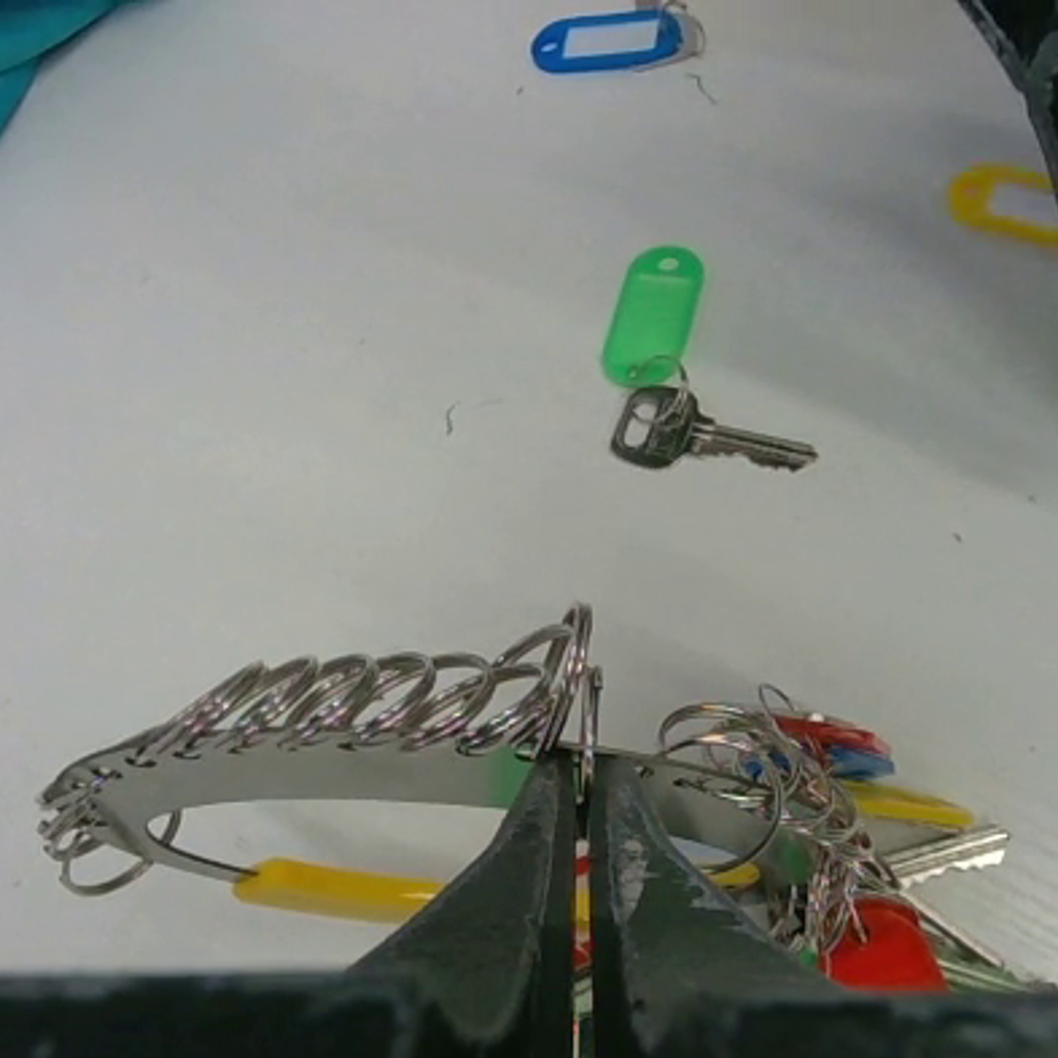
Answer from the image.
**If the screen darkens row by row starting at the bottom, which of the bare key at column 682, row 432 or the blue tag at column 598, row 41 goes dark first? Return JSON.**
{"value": "the bare key"}

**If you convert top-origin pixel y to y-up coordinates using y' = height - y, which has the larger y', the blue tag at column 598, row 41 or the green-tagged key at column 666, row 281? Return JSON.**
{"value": "the blue tag"}

